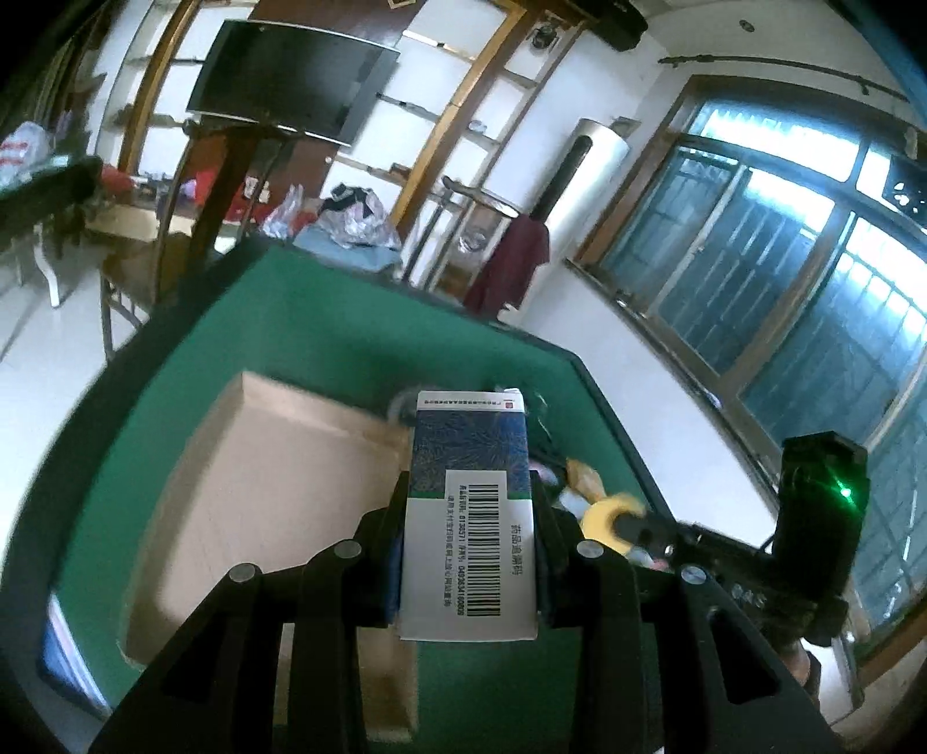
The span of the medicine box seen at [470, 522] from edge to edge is 3.6 centimetres.
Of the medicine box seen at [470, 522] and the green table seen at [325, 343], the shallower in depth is the medicine box.
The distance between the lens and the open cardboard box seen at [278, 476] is 28.9 centimetres.
